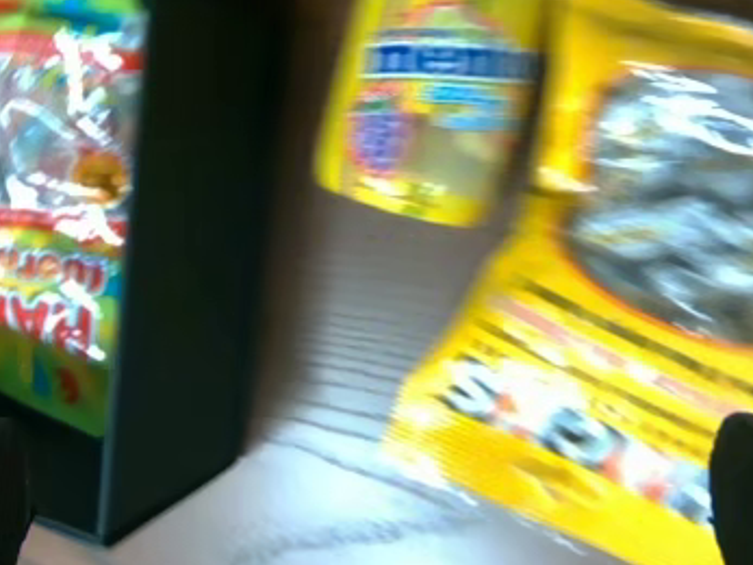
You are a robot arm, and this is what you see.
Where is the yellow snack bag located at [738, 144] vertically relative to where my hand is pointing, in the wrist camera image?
up by 0.8 cm
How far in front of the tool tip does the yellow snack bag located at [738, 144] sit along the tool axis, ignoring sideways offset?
11.3 cm
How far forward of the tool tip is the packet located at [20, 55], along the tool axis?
20.3 cm
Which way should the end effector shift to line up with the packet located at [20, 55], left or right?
left
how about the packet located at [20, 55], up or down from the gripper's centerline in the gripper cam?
up
